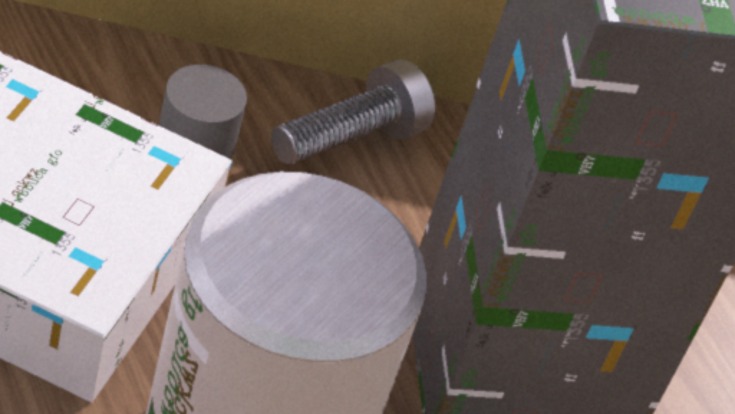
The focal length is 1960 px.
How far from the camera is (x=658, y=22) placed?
1.792ft

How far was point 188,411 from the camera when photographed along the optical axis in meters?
0.605

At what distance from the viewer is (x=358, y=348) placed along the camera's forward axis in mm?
571

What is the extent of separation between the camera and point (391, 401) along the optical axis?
69.9cm

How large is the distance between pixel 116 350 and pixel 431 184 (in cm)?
16.3

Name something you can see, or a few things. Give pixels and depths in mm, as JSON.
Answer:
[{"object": "box", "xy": [616, 153], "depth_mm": 582}, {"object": "cylinder", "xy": [204, 107], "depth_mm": 740}, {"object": "bolt", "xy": [381, 107], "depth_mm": 769}]

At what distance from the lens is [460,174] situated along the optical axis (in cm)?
67.4

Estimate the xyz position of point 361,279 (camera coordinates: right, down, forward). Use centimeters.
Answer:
(-0.2, 2.2, 58.6)

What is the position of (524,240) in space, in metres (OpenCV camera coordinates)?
(0.049, 0.011, 0.608)

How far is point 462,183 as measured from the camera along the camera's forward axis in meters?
0.669

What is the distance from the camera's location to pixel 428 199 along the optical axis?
2.527 feet

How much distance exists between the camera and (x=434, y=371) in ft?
2.249

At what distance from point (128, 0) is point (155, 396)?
0.217 m

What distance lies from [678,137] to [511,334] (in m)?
0.100
